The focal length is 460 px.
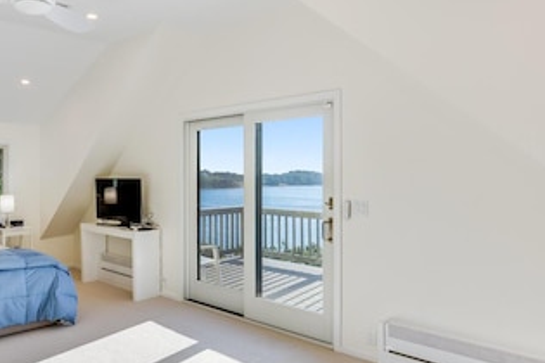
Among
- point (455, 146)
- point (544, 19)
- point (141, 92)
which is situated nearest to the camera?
point (544, 19)

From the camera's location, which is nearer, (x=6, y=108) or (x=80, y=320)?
(x=80, y=320)

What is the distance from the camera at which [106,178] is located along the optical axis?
5518 mm

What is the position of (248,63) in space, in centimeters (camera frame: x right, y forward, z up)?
(-28, 450, 114)

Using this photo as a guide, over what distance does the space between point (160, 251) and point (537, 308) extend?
3575 mm

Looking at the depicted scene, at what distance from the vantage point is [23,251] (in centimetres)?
415

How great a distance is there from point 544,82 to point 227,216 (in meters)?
2.92

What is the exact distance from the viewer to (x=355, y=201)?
390cm

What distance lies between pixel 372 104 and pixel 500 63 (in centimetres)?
100

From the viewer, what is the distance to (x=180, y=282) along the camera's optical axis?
5.16 metres

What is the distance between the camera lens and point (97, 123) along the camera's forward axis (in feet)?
17.0

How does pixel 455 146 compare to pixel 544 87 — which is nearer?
pixel 544 87

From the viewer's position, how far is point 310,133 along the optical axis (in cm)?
420

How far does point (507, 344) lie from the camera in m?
3.29

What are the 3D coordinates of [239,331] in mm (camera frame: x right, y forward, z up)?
(-339, 4254, -1369)

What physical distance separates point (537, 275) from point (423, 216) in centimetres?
72

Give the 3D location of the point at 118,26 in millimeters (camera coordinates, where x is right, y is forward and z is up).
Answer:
(-1548, 4374, 1547)

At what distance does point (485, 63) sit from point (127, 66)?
3334 mm

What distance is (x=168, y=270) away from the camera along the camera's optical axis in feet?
17.3

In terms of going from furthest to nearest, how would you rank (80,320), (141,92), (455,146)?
(141,92) → (80,320) → (455,146)

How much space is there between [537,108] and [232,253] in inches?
114

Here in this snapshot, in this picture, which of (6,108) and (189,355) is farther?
(6,108)

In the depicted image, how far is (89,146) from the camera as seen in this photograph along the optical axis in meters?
5.32
